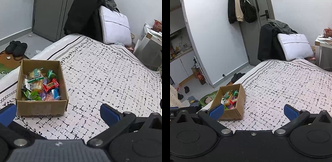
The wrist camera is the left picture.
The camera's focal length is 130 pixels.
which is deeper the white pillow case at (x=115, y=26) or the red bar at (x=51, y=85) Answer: The white pillow case.
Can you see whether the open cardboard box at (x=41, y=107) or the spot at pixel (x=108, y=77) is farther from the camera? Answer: The spot at pixel (x=108, y=77).
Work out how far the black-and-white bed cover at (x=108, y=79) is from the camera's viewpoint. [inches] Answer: 24.6 in.
